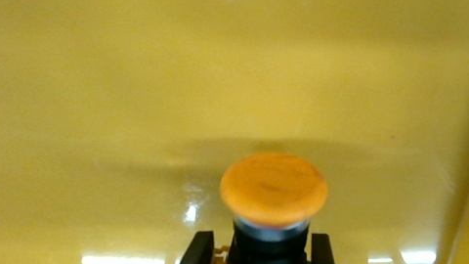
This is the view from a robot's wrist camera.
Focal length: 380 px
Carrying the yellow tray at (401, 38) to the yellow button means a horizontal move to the left in the frame.
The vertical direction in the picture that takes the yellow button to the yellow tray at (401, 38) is up.
